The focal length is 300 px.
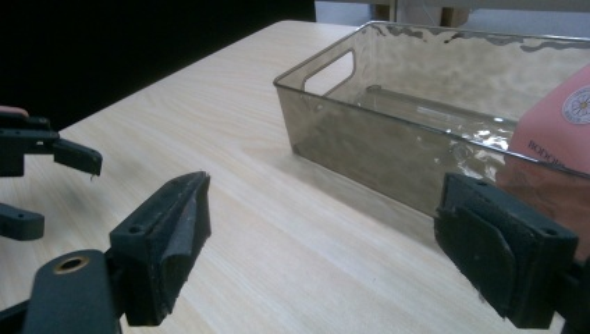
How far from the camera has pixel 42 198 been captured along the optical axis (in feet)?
1.054

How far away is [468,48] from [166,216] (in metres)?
0.302

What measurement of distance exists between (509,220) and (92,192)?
1.175 ft

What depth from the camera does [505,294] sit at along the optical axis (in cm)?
6.9

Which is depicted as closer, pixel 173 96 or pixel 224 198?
pixel 224 198

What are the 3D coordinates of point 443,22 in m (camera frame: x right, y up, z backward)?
(0.962, 0.931, -1.945)

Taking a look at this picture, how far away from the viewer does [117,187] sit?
0.313 m

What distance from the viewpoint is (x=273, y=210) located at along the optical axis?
0.252m

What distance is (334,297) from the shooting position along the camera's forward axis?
190 millimetres

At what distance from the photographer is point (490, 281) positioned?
7.4 centimetres

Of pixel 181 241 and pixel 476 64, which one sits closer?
pixel 181 241

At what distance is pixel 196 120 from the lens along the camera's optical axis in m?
0.387

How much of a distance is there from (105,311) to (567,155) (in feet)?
0.628

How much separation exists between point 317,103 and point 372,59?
0.513 ft

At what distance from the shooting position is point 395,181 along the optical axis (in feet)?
0.723

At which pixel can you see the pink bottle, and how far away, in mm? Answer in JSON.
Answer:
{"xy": [557, 132], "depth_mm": 148}

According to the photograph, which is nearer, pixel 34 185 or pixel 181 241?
pixel 181 241

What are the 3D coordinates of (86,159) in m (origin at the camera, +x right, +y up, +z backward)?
(-0.190, 0.007, -0.275)
